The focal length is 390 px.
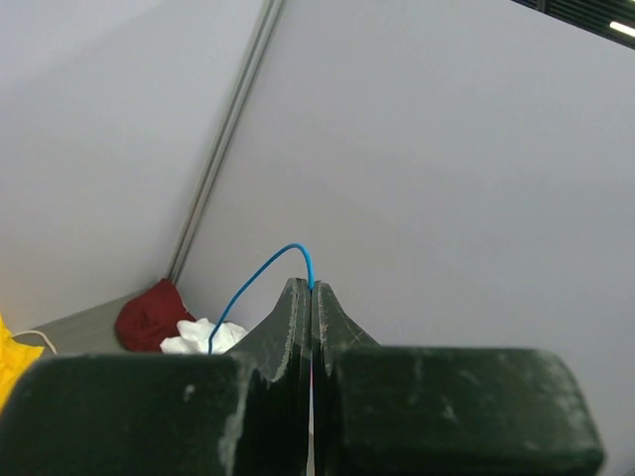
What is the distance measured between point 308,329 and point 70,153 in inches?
27.70

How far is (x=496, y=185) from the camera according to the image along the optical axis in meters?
0.676

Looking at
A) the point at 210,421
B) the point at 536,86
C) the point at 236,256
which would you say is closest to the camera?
the point at 210,421

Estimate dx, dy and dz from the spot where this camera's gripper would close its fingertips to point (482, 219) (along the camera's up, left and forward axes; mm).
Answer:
(55, -297, 545)

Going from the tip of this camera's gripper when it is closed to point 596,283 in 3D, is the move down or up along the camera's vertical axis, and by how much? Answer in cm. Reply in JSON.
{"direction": "down", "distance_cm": 5.2}

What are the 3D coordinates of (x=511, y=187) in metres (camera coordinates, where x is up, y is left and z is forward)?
(0.090, -0.332, 0.666)

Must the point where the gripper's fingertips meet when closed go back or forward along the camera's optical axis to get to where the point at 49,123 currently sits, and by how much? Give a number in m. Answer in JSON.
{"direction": "forward", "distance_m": 0.435}

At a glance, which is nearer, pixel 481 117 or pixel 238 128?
pixel 481 117

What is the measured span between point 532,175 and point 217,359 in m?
0.726

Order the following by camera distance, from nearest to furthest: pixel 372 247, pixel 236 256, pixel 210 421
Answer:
1. pixel 210 421
2. pixel 372 247
3. pixel 236 256

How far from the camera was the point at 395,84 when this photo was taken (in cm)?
72.9

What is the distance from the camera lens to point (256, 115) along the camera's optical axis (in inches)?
34.64

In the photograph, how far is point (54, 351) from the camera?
0.773 metres

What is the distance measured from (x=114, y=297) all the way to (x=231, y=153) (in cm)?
45.8

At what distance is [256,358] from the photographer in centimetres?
7.2

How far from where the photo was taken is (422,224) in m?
0.745

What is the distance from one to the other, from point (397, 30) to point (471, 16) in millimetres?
129

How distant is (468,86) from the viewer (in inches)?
26.48

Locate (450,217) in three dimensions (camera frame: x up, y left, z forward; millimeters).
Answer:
(42, -245, 719)

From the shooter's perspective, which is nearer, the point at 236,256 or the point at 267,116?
the point at 267,116

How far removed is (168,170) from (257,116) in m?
0.231

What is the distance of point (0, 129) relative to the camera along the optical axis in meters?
0.538

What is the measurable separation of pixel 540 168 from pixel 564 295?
8.61 inches

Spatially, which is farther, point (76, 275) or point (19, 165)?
point (76, 275)

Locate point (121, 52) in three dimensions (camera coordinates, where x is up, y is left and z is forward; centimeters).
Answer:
(29.8, 31.2, 61.1)

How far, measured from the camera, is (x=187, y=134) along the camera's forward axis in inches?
32.67

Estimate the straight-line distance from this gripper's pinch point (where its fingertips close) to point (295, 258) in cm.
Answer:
74.4
